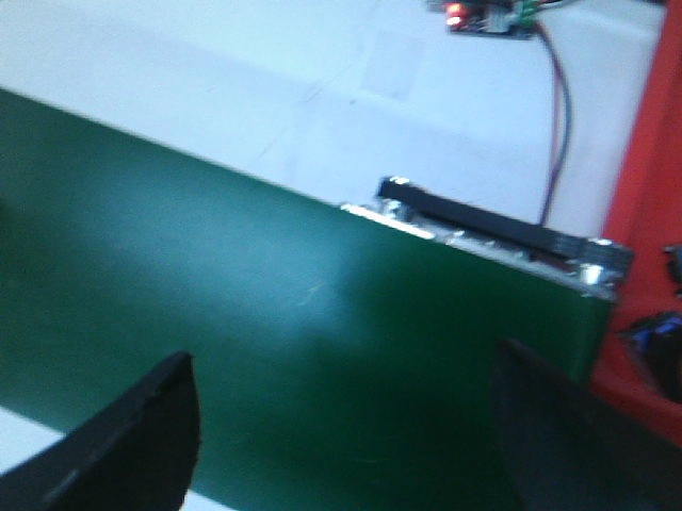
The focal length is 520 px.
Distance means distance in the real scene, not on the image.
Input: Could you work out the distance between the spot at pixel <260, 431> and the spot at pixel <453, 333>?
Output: 97mm
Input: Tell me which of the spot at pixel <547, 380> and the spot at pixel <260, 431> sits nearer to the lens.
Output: The spot at pixel <547, 380>
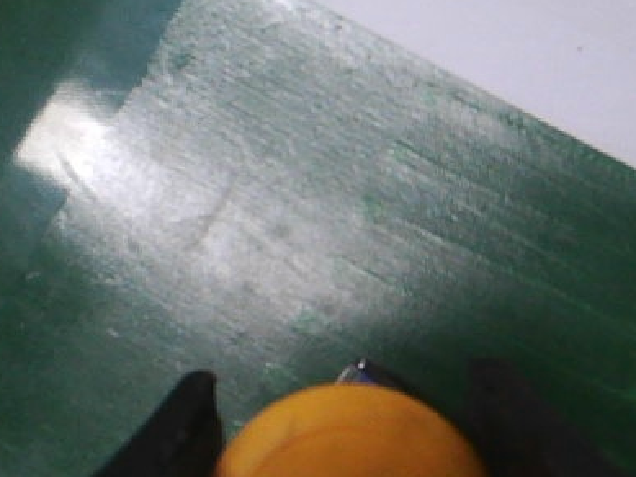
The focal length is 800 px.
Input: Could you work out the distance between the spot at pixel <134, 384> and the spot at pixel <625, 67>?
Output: 181mm
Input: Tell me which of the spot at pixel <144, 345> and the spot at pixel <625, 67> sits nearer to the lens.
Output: The spot at pixel <144, 345>
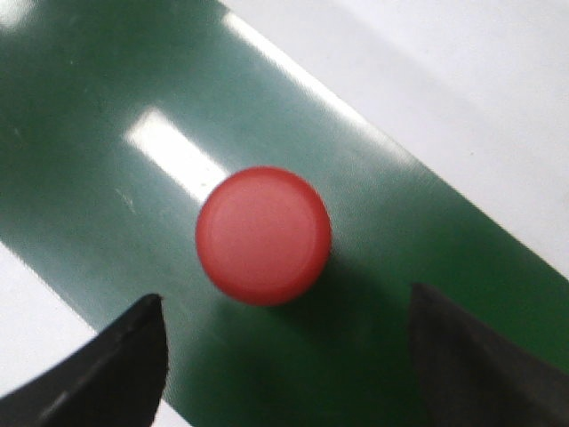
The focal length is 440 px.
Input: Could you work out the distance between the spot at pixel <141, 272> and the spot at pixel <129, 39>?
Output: 111mm
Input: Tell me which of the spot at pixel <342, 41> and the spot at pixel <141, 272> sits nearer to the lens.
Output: The spot at pixel <141, 272>
